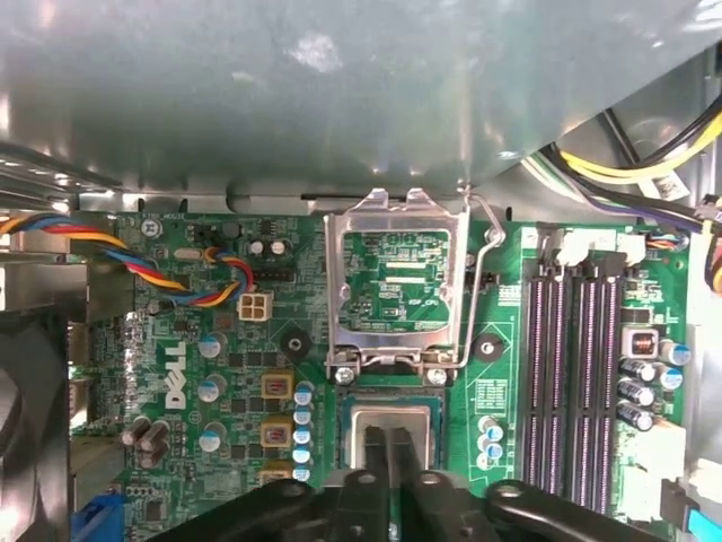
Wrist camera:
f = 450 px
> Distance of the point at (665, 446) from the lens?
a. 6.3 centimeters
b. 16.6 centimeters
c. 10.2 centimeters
b. 16.6 centimeters
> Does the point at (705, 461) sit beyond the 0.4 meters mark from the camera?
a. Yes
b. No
b. No
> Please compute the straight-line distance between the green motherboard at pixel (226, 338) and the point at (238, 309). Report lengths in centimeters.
1.2 centimeters
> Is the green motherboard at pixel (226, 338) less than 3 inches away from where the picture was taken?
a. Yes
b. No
b. No
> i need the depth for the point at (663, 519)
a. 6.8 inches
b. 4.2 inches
a. 6.8 inches
